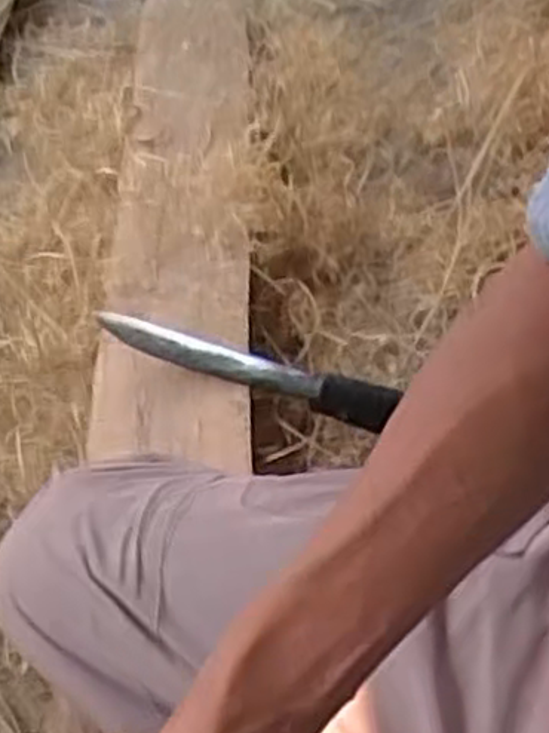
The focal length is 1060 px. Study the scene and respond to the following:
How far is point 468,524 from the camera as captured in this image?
408 mm

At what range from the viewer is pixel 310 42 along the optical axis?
3.865 feet

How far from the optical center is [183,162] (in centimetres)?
100.2

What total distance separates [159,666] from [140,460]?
135 mm

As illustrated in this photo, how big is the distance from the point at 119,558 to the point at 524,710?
22.4 centimetres

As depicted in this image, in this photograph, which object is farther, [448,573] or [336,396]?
[336,396]

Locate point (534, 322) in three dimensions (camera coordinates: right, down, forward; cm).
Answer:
(10.0, -1.7, 40.5)

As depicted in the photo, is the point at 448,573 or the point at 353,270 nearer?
the point at 448,573

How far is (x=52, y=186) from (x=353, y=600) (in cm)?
75.0

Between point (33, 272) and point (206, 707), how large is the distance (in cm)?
65.6

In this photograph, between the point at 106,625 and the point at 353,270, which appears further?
the point at 353,270

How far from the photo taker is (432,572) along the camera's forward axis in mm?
407

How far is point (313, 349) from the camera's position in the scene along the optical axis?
0.941 m

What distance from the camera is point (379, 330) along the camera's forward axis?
38.62 inches

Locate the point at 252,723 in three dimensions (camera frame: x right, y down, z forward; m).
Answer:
(-0.008, 0.131, 0.388)

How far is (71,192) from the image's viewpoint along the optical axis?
3.484ft

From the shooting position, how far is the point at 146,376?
2.792ft

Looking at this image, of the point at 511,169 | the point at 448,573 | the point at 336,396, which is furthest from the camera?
the point at 511,169

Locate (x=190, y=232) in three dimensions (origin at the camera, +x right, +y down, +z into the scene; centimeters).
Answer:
(-7.5, -12.0, 94.6)

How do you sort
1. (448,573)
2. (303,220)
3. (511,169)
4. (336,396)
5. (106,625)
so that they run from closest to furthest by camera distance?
(448,573), (106,625), (336,396), (303,220), (511,169)

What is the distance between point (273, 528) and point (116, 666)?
115 millimetres

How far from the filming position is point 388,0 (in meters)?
1.364

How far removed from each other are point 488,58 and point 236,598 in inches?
32.03
